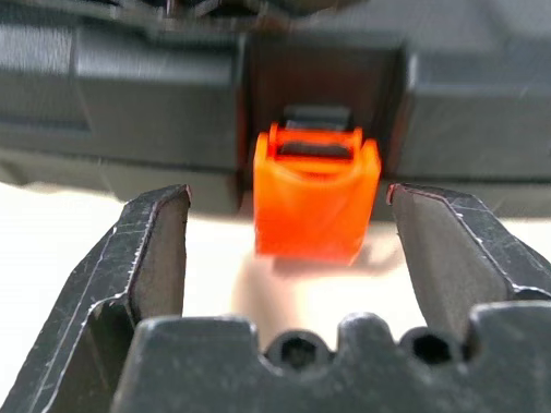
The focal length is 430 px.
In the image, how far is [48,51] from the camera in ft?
0.302

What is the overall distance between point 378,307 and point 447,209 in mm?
48

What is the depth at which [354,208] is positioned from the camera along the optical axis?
0.324ft

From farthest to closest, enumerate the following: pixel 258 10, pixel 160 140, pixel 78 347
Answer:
pixel 160 140, pixel 258 10, pixel 78 347

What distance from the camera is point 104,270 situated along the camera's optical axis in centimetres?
6.4

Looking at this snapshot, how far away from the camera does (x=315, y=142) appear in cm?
10.1

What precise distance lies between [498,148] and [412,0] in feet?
0.130

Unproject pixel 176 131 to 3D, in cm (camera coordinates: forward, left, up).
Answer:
(10.0, 2.3, 1.8)

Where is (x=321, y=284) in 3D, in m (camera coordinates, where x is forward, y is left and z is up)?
(0.126, -0.013, -0.022)

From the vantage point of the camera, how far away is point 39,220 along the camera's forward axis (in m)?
0.135

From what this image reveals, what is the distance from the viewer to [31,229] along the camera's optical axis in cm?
13.3

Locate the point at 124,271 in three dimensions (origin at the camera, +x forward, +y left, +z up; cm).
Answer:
(6.4, 2.2, -1.0)

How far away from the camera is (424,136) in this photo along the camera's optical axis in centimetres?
9.6

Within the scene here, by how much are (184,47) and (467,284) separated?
0.071 m

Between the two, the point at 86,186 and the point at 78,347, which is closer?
the point at 78,347

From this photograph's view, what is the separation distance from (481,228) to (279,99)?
0.171 feet

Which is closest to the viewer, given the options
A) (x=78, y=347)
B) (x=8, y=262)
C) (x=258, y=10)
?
(x=78, y=347)

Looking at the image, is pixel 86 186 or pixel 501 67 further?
pixel 86 186

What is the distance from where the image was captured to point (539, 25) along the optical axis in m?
0.093

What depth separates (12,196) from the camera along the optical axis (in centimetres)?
13.9

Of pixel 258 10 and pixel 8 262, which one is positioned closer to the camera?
pixel 258 10

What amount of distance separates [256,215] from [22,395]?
6.2cm
